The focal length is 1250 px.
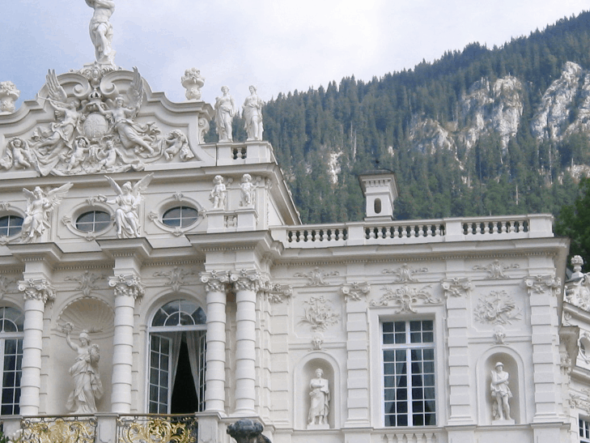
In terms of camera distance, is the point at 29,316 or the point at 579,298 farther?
the point at 579,298

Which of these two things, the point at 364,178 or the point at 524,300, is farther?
the point at 364,178

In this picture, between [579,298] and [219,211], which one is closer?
[219,211]

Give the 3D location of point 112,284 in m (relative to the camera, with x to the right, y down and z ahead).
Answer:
(-4.23, 1.46, 28.89)

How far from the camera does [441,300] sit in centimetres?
2899

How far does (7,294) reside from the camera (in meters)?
30.1

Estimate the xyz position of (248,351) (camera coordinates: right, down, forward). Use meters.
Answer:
(-1.06, 2.92, 28.23)

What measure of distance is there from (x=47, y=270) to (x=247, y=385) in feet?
18.5

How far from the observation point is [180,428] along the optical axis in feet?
88.4

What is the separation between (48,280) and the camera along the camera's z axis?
96.6 ft

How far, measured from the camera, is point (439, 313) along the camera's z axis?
2893cm

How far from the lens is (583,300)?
125ft

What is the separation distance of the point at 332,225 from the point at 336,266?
0.99 m

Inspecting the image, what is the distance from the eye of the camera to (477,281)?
1140 inches

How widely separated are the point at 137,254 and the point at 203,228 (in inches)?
69.9

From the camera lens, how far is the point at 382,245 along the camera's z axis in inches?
1147

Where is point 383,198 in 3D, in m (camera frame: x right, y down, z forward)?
(2.44, -0.63, 34.77)

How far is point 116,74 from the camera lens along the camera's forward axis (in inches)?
1235

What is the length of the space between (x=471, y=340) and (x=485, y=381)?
37.7 inches

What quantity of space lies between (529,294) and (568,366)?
5669mm

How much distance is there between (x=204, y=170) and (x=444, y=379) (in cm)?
755
